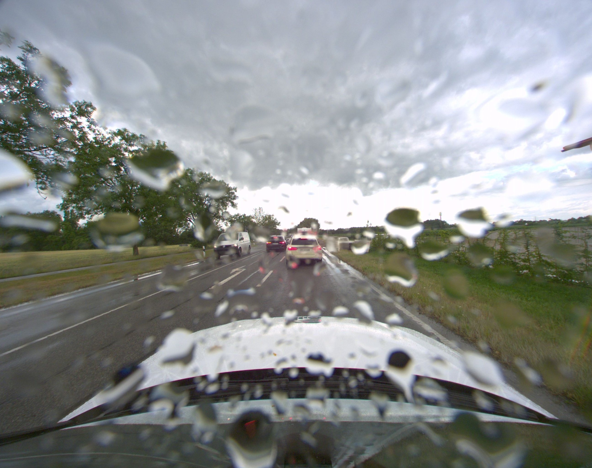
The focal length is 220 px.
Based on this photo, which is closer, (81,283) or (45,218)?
(81,283)

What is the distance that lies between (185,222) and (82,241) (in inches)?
2733

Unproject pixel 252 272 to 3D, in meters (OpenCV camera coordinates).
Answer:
(-1.99, 1.62, 9.26)

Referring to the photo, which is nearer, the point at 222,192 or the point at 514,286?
the point at 514,286

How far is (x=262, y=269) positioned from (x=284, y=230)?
9802mm

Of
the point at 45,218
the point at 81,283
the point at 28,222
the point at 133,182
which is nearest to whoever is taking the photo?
the point at 81,283

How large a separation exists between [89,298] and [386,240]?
753 inches

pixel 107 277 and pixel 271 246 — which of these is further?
pixel 271 246

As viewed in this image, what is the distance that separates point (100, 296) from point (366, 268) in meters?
8.75

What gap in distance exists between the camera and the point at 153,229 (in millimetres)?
78815

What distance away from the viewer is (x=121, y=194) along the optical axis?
1891 cm

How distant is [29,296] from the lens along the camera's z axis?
22.8ft

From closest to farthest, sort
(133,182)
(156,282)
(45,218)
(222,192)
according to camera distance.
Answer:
(156,282) → (133,182) → (222,192) → (45,218)

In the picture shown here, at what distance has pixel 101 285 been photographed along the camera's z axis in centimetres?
833

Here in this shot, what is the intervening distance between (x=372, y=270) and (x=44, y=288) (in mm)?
12433

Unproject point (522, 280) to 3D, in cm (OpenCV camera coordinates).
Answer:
(708, 149, 704)

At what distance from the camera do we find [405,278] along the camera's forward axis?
6.55 meters

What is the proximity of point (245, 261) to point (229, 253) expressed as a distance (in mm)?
4322

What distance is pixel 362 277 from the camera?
304 inches

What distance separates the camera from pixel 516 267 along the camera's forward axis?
7727 millimetres

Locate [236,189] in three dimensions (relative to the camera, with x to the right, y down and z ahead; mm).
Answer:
(-10428, -7020, 36480)

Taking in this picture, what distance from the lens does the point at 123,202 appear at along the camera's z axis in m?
18.7

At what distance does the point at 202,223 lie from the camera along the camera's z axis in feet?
118
